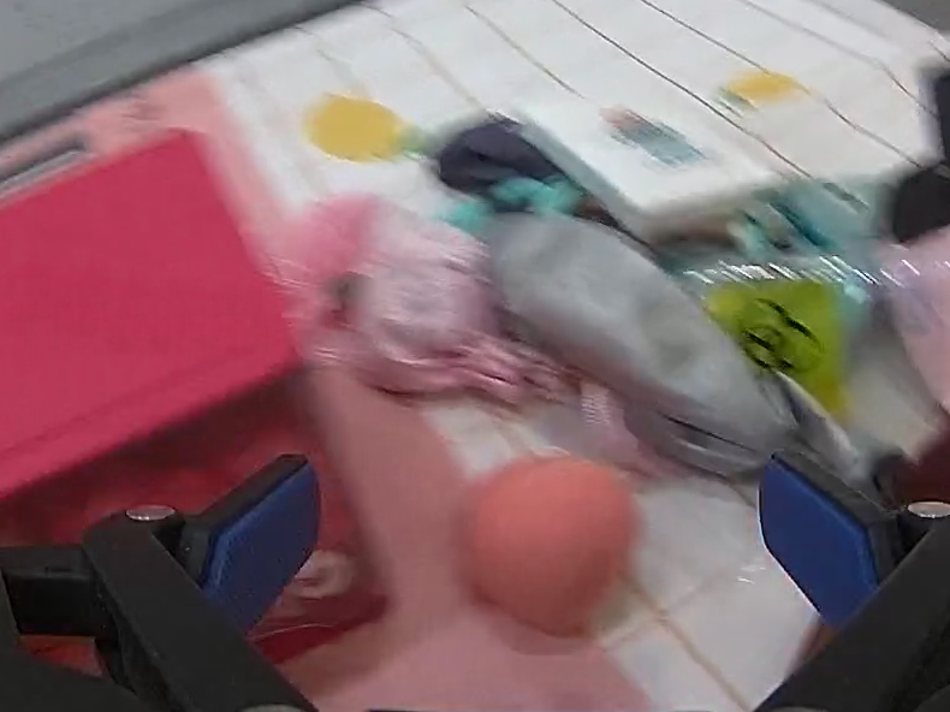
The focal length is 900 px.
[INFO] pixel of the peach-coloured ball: (553, 559)
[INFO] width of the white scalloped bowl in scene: No white scalloped bowl in view
